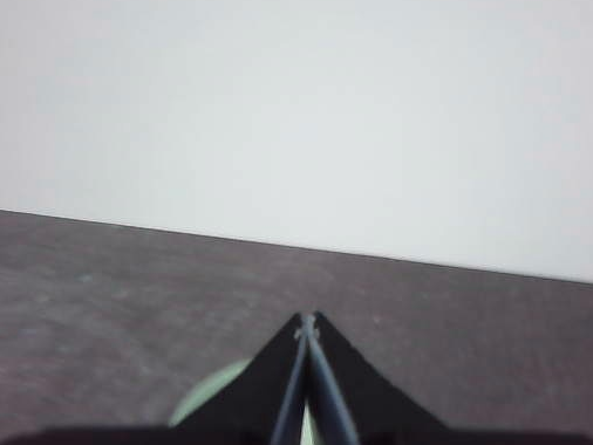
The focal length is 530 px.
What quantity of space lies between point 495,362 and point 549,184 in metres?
0.28

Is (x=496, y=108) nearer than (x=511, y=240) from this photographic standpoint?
Yes

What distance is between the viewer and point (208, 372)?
574 millimetres

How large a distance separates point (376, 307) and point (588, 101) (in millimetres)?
378

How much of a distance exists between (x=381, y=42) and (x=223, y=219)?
0.39 m

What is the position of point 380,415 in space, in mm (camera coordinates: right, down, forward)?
(13, 30, 83)

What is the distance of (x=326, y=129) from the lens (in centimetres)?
78.6

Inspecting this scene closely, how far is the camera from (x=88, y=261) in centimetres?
82.4

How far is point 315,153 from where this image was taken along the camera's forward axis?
80.7 centimetres

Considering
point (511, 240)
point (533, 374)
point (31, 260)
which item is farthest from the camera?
point (31, 260)

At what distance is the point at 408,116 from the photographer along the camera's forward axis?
0.74 m

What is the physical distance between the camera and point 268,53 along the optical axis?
763mm

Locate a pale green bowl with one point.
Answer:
[198, 395]

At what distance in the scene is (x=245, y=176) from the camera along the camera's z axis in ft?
2.81

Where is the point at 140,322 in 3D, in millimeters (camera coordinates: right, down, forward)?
(-195, 125, 666)

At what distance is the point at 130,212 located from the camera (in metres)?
0.95

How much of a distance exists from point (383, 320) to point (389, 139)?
0.26 m

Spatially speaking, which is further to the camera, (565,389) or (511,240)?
(511,240)
